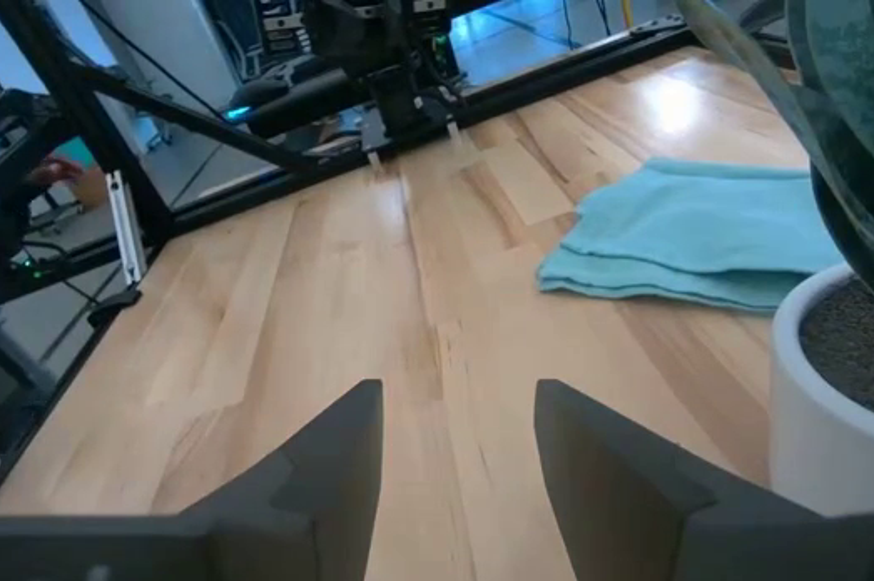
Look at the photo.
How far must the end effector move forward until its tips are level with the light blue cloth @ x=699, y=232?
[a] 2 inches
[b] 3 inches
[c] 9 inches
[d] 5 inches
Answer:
[c]
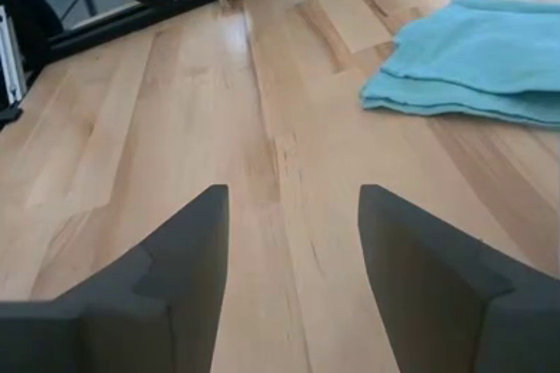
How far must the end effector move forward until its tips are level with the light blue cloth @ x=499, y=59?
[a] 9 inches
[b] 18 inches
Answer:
[a]
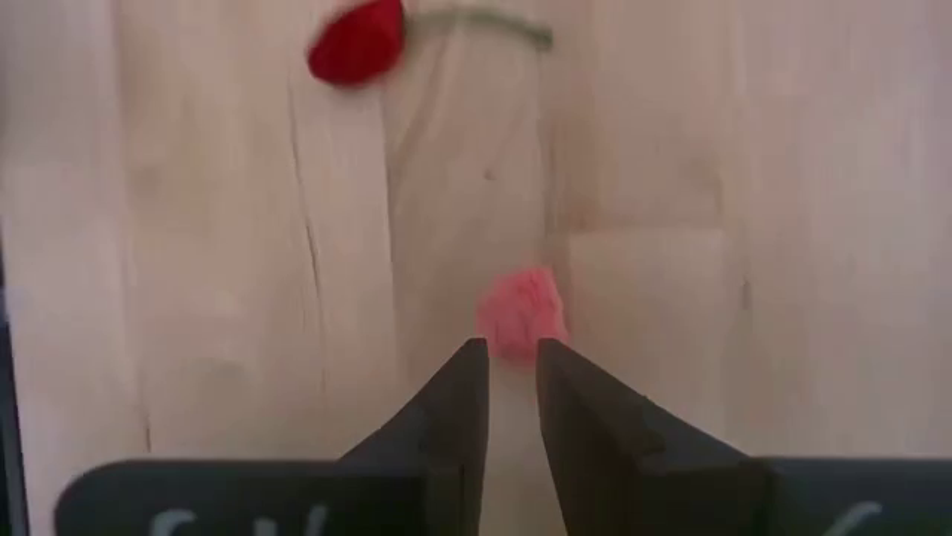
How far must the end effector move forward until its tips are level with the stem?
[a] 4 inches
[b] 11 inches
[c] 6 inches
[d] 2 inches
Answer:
[d]
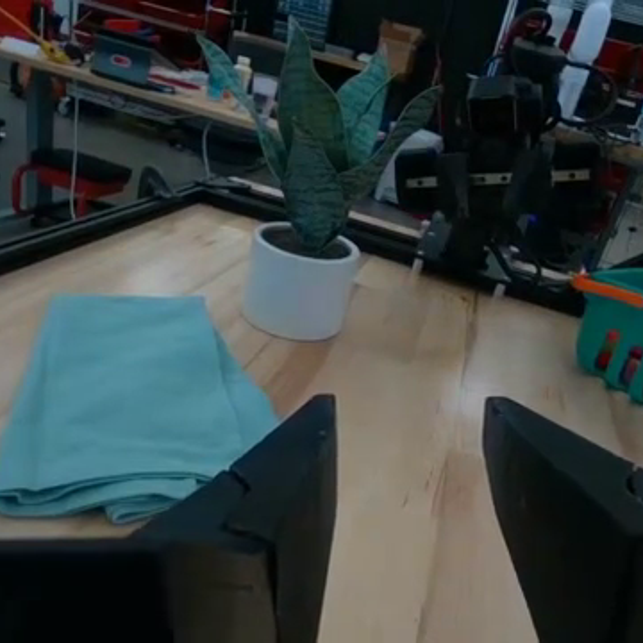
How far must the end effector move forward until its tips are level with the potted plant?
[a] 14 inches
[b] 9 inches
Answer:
[a]
